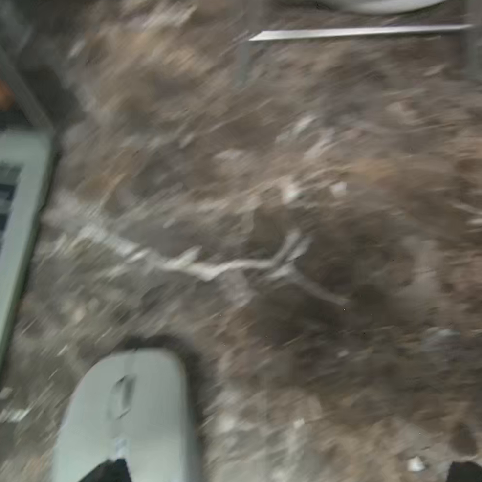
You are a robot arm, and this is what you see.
With the gripper at the image centre, which of its sides is more likely to bump the white wireless mouse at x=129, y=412, left or right? Left.
Which direction, left or right, would the white wireless mouse travel in this view if relocated to the gripper's other side? Right.
